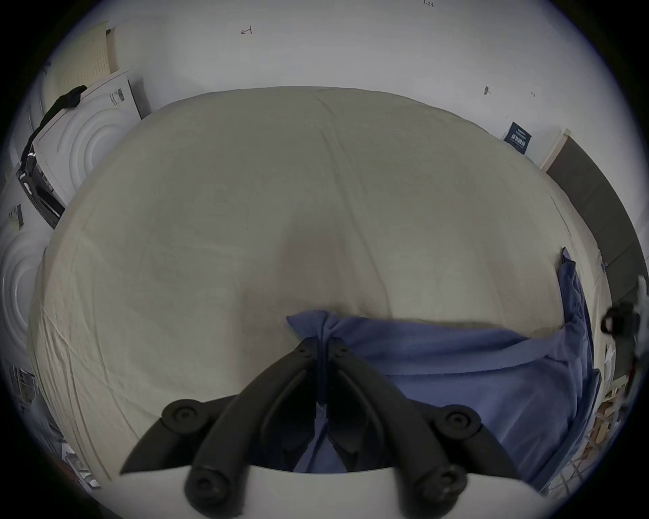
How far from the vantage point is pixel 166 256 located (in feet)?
0.464

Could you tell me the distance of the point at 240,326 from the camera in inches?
4.77

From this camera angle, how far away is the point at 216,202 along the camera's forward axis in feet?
0.570

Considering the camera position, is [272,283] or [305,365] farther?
[272,283]

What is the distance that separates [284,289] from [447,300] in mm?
133

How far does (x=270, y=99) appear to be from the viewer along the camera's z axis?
36.3cm

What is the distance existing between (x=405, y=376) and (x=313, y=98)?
563mm

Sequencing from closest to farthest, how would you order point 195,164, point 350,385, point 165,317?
point 350,385 → point 165,317 → point 195,164

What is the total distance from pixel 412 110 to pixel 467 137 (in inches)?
6.70

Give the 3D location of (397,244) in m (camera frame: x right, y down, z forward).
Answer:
(0.063, -0.014, 0.160)

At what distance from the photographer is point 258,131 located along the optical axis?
25.2 cm

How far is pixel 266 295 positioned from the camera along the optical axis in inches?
5.24

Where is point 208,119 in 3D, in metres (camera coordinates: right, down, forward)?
(-0.262, -0.316, 0.301)

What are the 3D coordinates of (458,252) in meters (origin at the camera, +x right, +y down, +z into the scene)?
(0.133, -0.008, 0.162)

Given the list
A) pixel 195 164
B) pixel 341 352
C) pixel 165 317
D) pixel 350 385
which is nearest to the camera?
pixel 350 385

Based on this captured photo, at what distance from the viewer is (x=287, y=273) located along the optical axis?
0.467 ft

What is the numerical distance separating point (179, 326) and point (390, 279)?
6.73 inches

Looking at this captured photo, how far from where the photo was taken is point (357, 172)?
0.672ft

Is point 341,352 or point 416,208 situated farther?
point 416,208

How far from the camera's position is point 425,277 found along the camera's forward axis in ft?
0.483

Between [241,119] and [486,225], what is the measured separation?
447 mm

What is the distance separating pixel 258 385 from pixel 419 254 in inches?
6.12
